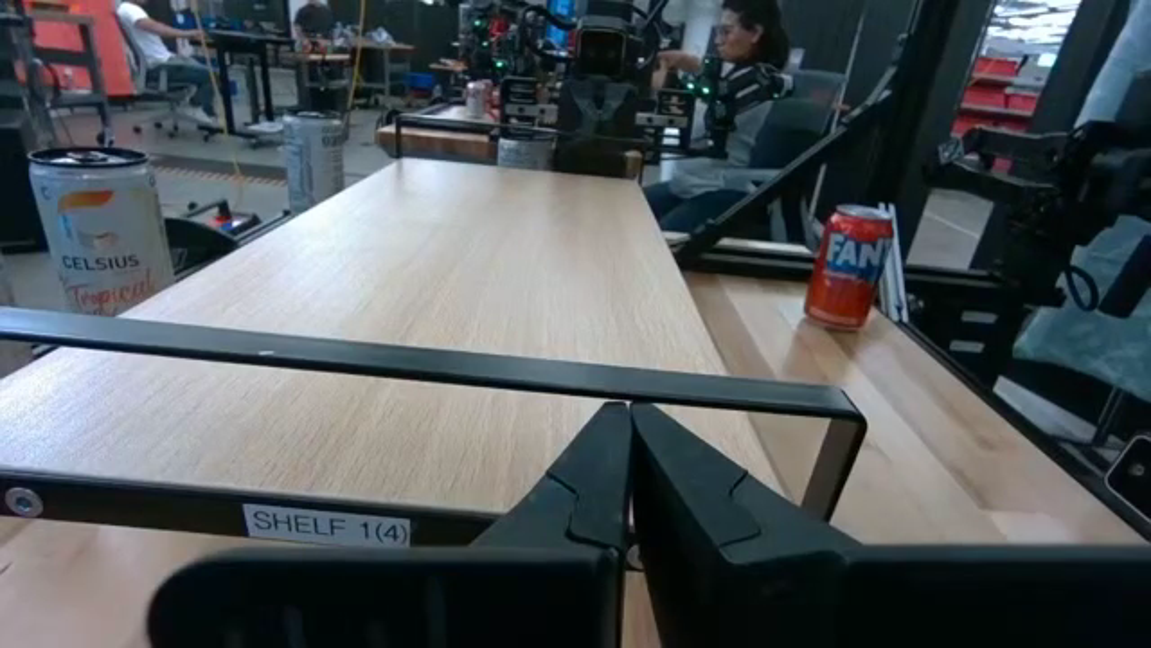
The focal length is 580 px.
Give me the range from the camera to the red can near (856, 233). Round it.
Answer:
~58 cm
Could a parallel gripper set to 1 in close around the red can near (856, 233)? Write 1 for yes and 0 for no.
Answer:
0
